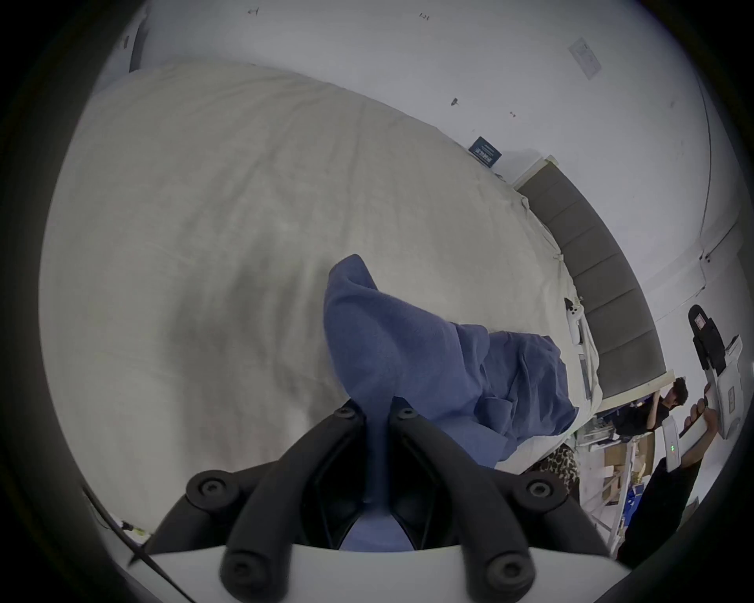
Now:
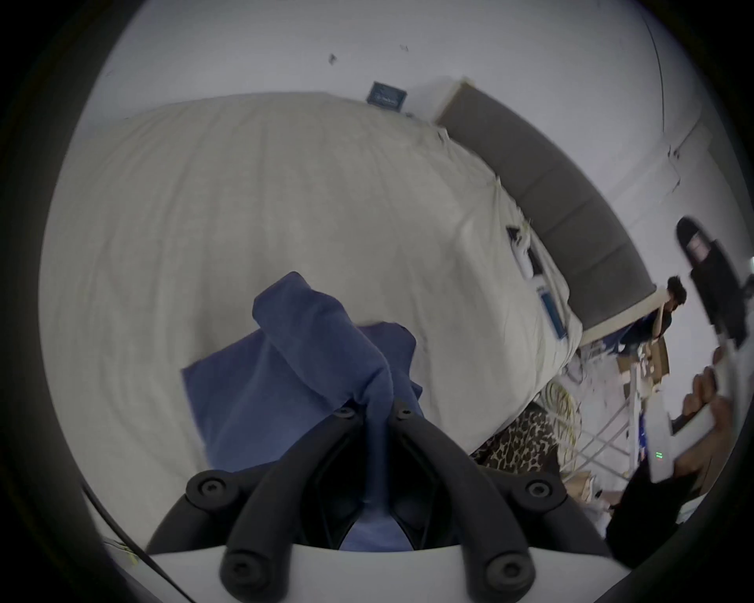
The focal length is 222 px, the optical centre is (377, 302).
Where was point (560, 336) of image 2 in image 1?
[587, 397]
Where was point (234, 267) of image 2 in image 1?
[424, 251]
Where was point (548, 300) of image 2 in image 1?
[583, 365]
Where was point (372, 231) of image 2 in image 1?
[501, 269]
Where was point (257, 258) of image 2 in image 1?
[440, 253]
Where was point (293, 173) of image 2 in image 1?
[448, 196]
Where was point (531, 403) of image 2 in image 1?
[563, 442]
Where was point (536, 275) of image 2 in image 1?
[580, 342]
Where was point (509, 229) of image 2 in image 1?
[566, 300]
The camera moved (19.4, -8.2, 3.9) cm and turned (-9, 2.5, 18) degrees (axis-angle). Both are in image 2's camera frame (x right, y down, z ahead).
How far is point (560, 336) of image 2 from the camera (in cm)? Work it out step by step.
Same point in image 1: (587, 397)
Lens distortion: too large to triangulate
Depth ≈ 45.3 cm
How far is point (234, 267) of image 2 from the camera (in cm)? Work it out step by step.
Same point in image 1: (424, 251)
Lens distortion: too large to triangulate
Depth ≈ 23.3 cm
